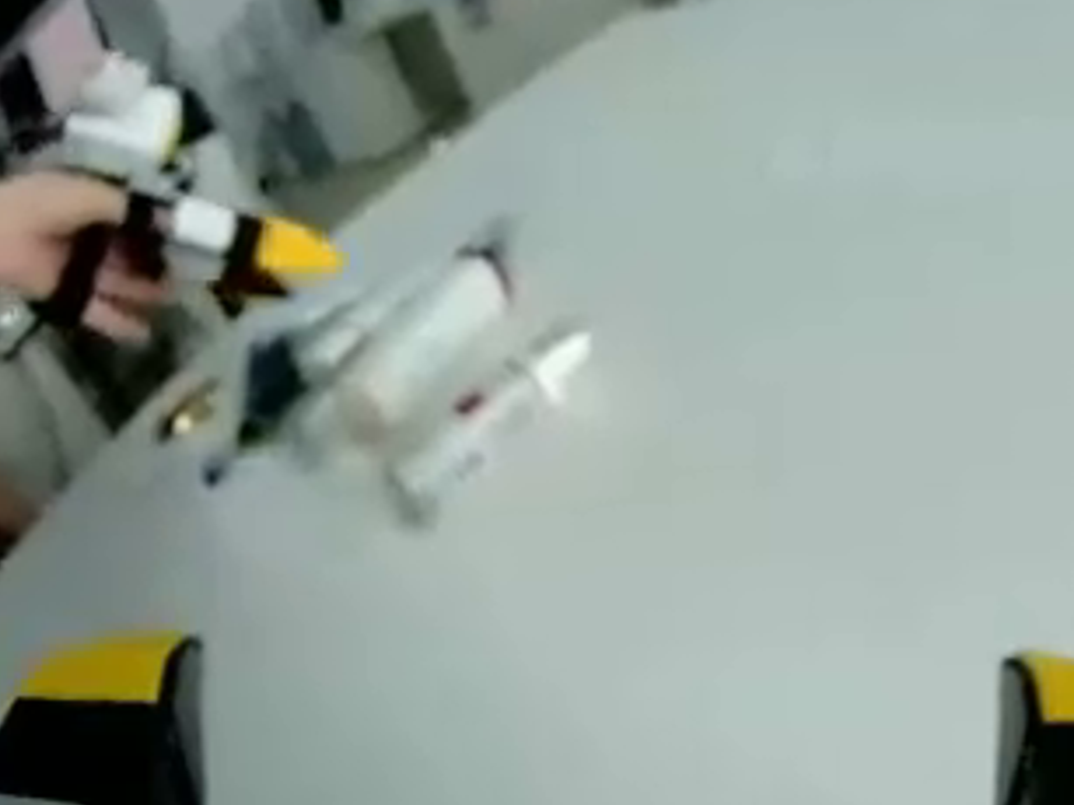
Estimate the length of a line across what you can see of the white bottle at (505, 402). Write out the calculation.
Real size ≈ 12.1 cm
Edges: (399, 498), (585, 332)
Size in pixels = √((585 - 399)² + (498 - 332)²) = 249 px
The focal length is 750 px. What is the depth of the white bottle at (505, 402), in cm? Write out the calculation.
Distance from the camera = focal length × real size / size in pixels = 750 × 12.1 / 249 = 36.4 cm
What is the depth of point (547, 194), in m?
0.607
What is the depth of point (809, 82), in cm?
61.9
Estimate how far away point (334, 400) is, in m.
0.397
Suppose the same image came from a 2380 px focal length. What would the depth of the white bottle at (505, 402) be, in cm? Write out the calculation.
Distance from the camera = focal length × real size / size in pixels = 2380 × 12.1 / 249 = 115.7 cm
